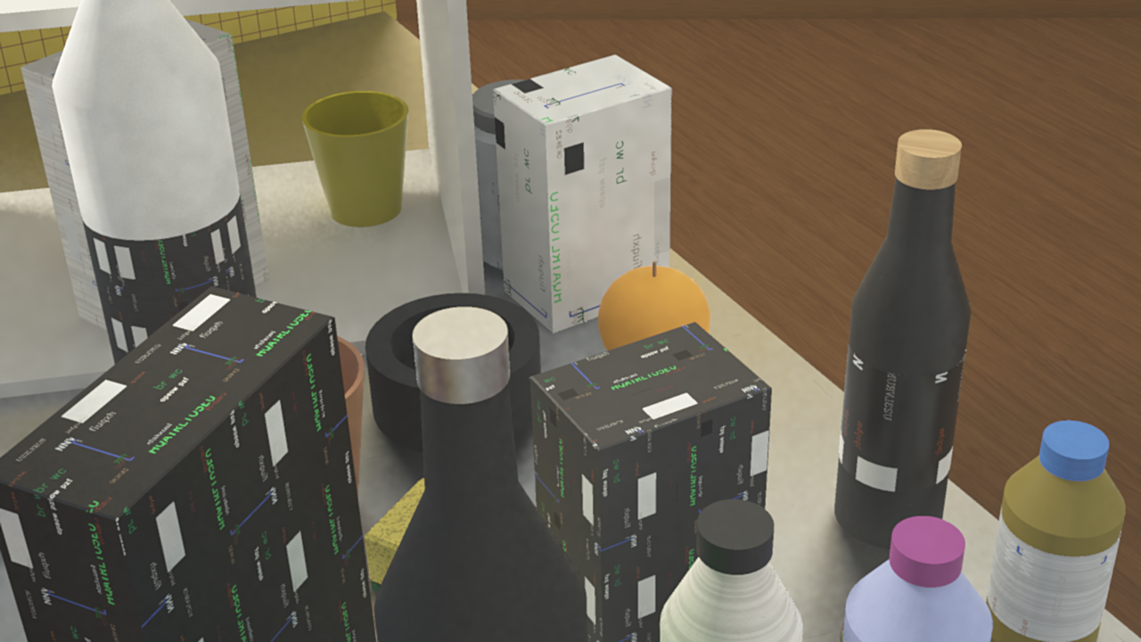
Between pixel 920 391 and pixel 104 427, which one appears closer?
pixel 104 427

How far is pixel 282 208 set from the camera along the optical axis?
116.7cm

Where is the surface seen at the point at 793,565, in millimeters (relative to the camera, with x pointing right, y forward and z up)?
(121, 839, -132)

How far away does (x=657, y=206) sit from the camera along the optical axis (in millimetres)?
1032

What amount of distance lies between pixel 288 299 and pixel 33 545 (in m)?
0.490

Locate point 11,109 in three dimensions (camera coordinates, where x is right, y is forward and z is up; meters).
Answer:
(-0.488, 1.353, 0.185)

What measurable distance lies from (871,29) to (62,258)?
217.6 centimetres

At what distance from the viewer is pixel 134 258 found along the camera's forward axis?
33.36 inches

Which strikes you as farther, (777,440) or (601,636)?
(777,440)

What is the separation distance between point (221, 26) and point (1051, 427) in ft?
3.137

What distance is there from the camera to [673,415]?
692mm

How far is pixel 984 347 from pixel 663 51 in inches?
42.70

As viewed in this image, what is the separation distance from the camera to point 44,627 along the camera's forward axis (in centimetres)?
60.6

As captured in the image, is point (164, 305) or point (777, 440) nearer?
point (164, 305)

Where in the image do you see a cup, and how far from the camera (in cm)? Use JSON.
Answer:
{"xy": [359, 160], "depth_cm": 110.1}

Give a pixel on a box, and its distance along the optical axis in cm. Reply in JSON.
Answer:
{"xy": [644, 465], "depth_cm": 69.2}

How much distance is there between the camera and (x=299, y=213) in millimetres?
1160

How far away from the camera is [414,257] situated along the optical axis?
1102 millimetres

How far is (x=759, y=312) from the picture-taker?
2171 mm
